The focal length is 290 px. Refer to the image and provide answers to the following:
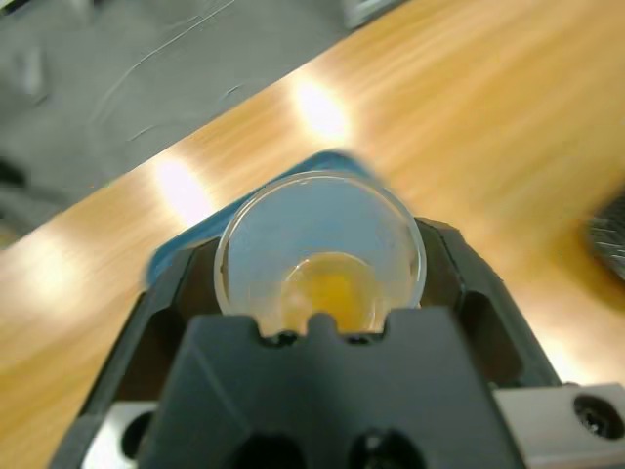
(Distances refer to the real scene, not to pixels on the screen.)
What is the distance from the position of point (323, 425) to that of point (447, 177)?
26.6 centimetres

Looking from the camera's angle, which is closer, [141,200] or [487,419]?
[487,419]

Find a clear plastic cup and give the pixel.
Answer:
(319,249)

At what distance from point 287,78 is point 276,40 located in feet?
5.352

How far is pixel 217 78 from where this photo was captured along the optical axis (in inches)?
63.25

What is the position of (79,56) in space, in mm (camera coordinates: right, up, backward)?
(-1715, 1412, -2014)

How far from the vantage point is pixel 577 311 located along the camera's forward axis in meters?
0.202

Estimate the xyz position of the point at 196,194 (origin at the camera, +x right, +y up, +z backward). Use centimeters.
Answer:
(-13.1, 6.2, -31.0)

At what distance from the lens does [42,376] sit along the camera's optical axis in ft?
0.869

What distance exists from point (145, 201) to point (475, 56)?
39.2 cm

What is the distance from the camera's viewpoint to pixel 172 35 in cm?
185.7

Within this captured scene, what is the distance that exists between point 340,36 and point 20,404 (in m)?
1.866

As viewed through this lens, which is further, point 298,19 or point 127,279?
point 298,19

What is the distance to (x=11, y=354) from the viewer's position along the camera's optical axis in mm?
281

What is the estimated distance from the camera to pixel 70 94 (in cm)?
184.0

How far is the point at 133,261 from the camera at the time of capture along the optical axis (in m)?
0.294

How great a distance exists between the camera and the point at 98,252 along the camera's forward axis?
1.004 feet

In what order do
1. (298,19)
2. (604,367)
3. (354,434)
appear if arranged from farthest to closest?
(298,19), (604,367), (354,434)
